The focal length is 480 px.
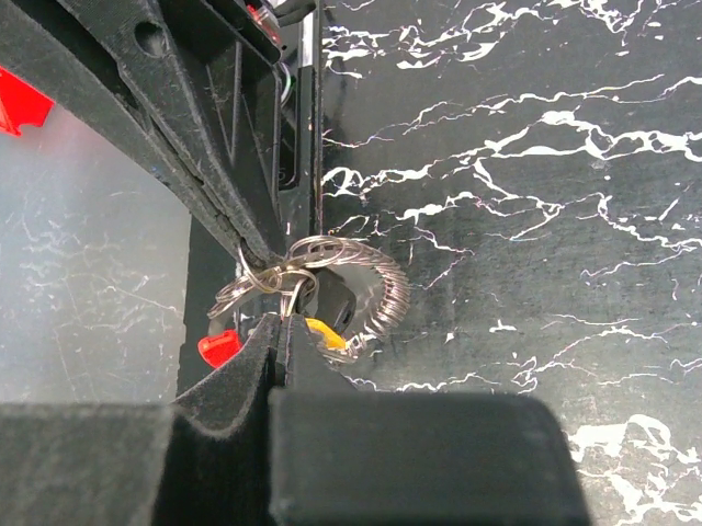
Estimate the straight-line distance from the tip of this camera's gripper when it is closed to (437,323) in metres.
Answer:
0.21

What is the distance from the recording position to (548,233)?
1.110 ft

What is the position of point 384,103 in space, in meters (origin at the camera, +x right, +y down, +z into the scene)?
(0.028, -0.136, 0.410)

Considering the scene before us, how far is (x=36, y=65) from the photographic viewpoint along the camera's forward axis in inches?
5.03

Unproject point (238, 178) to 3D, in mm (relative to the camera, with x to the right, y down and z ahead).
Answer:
(-37, -28, 154)

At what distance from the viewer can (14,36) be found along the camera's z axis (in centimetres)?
12.1

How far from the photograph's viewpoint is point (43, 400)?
1.416 ft

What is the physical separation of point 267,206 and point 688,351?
270mm

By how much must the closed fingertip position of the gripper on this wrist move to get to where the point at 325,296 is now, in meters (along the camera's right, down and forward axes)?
(0.012, -0.006, 0.036)

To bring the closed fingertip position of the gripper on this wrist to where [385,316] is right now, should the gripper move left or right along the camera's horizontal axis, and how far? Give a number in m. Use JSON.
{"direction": "right", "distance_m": 0.037}

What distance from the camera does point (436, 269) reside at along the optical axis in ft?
1.16

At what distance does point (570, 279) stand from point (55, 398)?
0.45m

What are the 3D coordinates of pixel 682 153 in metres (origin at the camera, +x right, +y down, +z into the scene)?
(0.215, -0.071, 0.328)

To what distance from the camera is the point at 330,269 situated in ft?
0.60

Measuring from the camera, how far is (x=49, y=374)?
43.9cm

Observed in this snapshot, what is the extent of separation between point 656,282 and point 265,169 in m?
0.26

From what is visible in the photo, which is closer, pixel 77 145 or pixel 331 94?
pixel 331 94

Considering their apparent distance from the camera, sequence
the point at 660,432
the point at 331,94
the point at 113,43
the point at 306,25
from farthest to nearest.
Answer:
the point at 306,25, the point at 331,94, the point at 660,432, the point at 113,43

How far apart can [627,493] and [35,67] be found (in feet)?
1.14

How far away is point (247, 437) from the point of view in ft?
0.16

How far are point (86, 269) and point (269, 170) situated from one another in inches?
14.84

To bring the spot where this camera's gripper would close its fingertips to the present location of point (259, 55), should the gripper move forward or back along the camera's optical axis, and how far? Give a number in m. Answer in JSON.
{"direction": "forward", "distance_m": 0.027}

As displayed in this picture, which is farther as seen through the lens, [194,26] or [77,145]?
[77,145]

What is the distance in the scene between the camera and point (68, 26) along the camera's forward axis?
0.13 metres

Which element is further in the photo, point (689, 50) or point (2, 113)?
point (2, 113)

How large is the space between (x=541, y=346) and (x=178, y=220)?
32.7 centimetres

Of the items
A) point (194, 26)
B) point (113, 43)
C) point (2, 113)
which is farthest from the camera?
point (2, 113)
